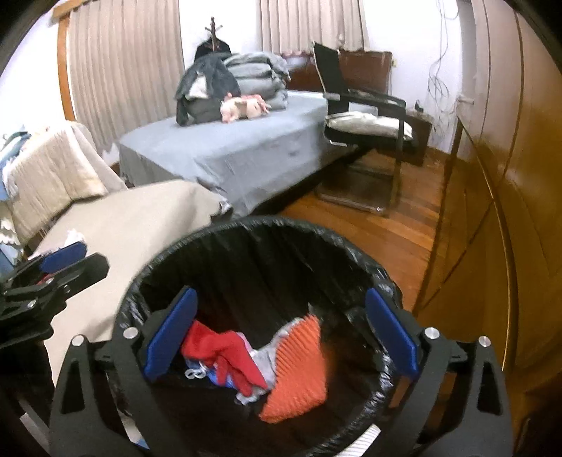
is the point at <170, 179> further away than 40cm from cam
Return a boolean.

True

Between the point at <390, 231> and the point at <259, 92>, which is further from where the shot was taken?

The point at <259, 92>

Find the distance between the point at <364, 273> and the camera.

About 23.6cm

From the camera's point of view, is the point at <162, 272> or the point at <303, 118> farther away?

The point at <303, 118>

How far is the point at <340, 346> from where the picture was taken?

About 21.9cm

